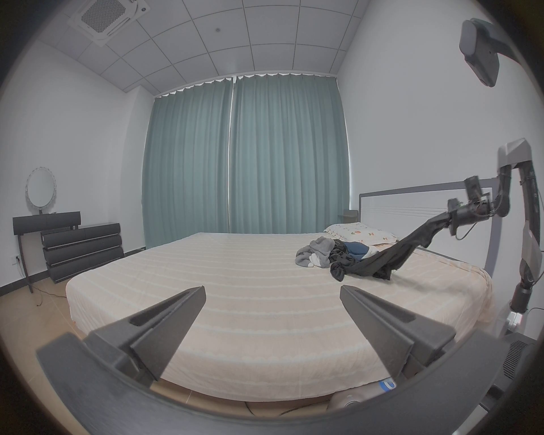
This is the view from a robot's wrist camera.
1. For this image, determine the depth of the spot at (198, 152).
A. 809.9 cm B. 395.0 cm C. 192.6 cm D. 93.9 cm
C
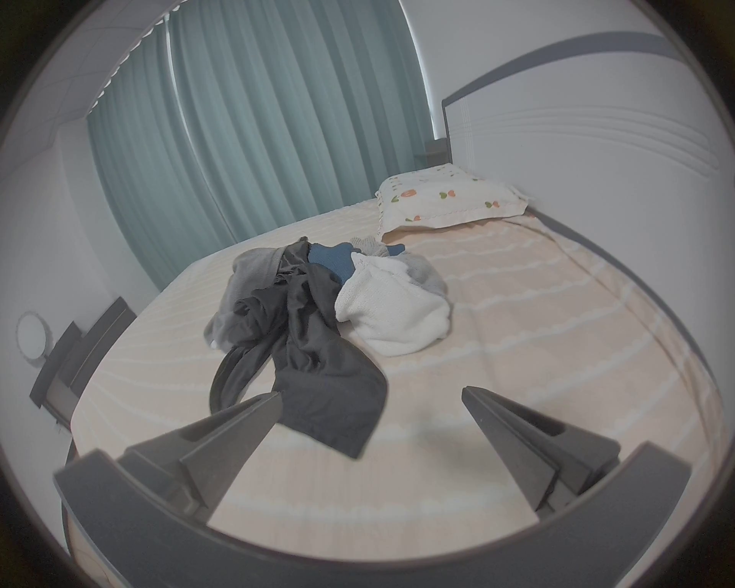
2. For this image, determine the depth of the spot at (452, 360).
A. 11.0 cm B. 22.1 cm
B
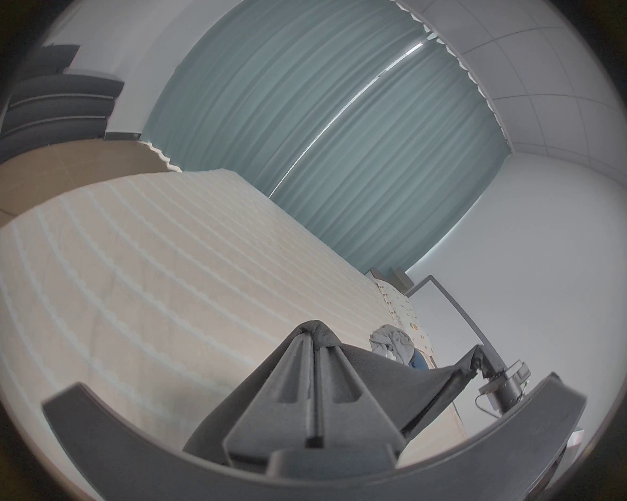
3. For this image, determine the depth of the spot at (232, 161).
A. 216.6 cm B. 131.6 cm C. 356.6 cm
B
